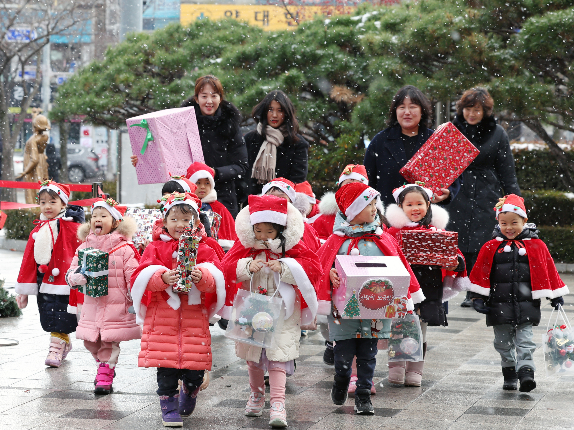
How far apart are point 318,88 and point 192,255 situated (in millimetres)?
19168

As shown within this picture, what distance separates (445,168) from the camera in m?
11.3

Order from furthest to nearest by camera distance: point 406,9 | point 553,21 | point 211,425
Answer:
point 406,9, point 553,21, point 211,425

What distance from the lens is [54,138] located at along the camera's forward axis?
67616 mm

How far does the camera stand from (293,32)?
28064mm

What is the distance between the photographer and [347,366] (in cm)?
891

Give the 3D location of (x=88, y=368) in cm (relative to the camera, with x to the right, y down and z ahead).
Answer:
(-142, 110, 1116)

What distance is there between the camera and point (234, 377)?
10.7m

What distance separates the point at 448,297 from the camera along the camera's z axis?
10.5 m

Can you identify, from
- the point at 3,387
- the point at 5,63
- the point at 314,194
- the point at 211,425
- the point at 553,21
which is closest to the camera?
the point at 211,425

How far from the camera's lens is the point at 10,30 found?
40.6m

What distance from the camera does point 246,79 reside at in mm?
27027

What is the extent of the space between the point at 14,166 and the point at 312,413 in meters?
52.9

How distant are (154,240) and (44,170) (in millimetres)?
25500

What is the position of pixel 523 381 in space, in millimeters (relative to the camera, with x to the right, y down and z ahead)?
(1462, 1030, 9659)

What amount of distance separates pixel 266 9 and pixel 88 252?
34.9m

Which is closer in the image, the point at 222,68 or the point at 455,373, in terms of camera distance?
the point at 455,373

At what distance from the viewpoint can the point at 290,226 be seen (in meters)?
8.65

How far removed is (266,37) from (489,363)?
17.1m

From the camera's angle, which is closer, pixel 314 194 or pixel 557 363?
pixel 557 363

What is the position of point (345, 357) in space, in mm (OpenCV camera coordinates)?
(338, 821, 8971)

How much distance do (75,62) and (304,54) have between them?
28903mm

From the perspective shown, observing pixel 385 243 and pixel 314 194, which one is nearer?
pixel 385 243
